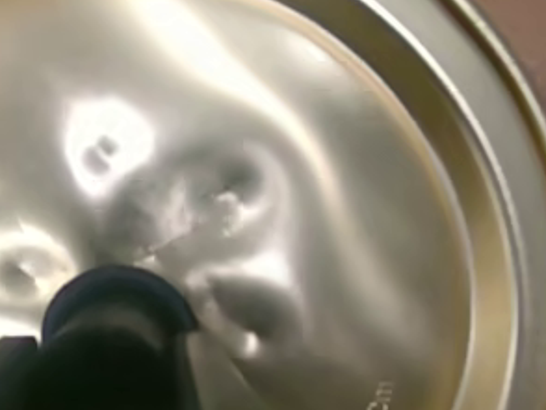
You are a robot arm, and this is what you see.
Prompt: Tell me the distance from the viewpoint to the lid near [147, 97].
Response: 14.5 centimeters

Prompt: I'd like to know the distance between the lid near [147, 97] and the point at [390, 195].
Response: 5.3 centimeters

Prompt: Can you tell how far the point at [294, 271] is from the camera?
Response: 14.8 centimeters

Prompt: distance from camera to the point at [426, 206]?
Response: 15.0 centimeters

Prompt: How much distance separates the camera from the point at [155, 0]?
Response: 14.5 centimeters

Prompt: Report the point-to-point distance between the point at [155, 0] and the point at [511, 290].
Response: 9.2 centimeters

